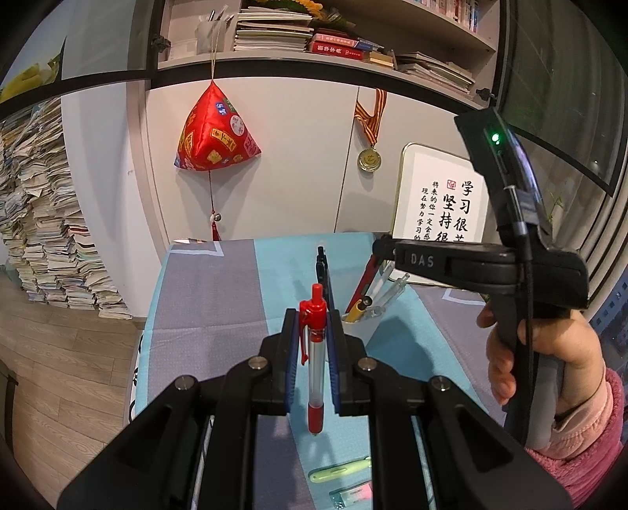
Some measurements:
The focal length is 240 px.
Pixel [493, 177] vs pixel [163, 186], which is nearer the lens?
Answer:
pixel [493, 177]
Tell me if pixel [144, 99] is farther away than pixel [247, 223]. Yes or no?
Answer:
no
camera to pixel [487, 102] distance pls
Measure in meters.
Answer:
0.545
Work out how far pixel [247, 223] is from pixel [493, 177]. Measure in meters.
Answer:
0.644
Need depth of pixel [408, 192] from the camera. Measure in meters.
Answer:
0.367
